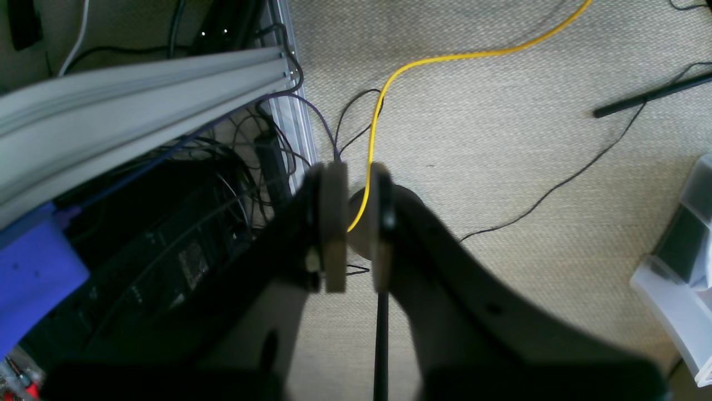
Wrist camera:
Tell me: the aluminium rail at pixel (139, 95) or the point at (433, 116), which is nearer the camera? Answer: Looks like the aluminium rail at pixel (139, 95).
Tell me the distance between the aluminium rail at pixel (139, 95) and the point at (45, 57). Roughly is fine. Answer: That's roughly 69 cm.
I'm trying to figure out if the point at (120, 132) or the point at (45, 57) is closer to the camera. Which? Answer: The point at (120, 132) is closer.
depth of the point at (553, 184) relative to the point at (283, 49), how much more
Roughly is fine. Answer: Roughly 16 cm.
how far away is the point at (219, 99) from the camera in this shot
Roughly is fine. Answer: It's roughly 33 cm from the lens.
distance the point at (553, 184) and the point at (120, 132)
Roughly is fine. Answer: That's roughly 75 cm.
